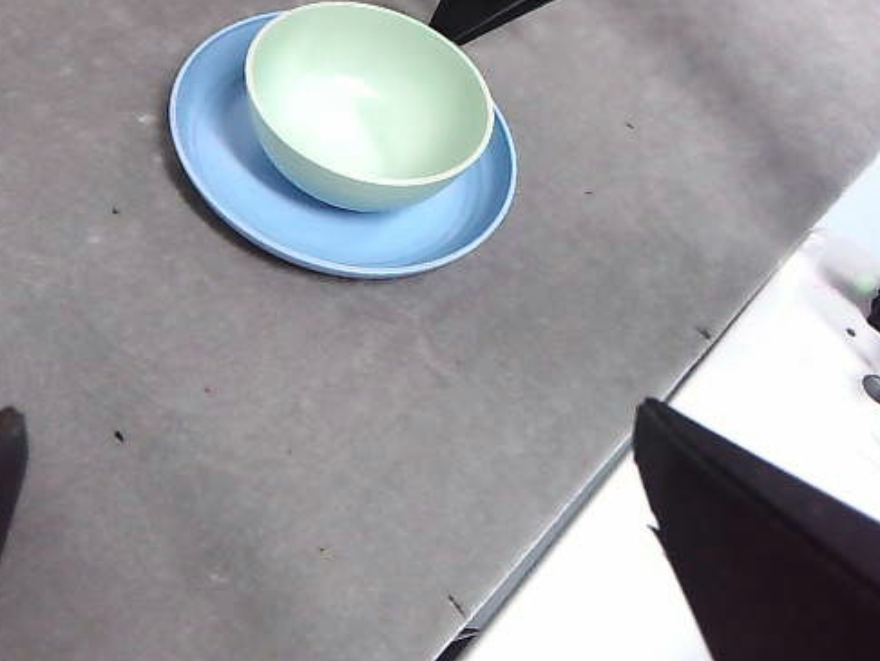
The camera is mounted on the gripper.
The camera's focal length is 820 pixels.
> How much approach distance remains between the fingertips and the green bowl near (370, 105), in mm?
about 398mm
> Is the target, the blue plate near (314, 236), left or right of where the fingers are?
left
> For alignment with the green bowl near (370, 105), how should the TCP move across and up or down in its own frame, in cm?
right: 2.1cm; down: 3.5cm
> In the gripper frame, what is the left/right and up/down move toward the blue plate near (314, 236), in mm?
left: 12mm; down: 85mm
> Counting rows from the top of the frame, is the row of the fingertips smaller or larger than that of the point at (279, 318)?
larger
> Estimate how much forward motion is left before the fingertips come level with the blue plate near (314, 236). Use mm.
about 302mm
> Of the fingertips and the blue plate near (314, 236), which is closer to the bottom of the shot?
the fingertips
